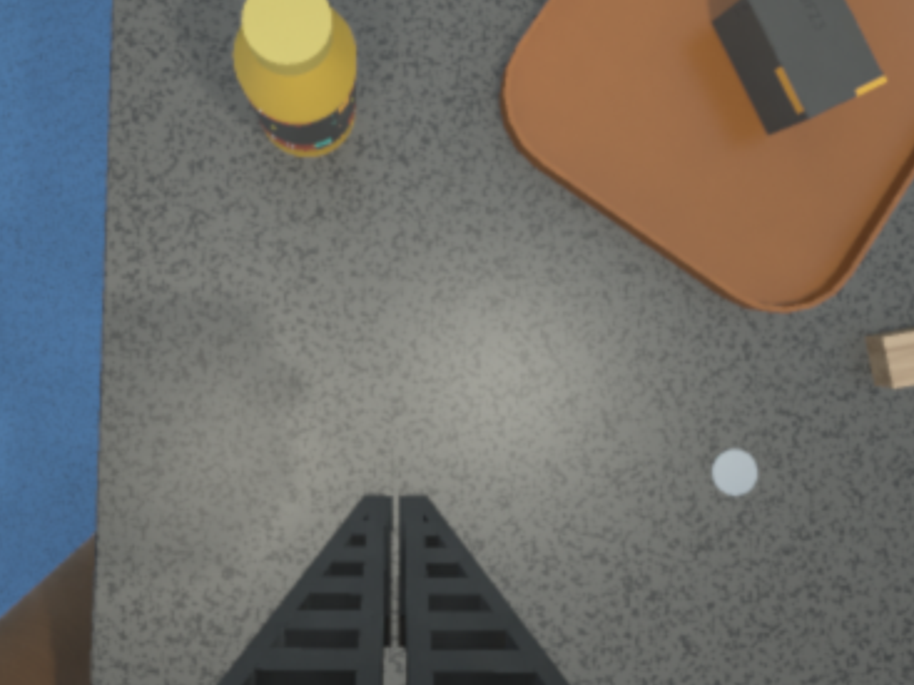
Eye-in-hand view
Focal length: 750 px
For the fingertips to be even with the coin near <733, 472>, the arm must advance 18 cm.
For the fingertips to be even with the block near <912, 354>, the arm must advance 20 cm.
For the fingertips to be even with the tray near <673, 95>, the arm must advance 26 cm.
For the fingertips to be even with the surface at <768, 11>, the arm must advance 25 cm.
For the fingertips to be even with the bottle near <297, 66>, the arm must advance 14 cm.
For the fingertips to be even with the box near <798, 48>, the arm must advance 24 cm.
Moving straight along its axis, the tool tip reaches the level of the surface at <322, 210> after 23 cm.
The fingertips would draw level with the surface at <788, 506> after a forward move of 17 cm.
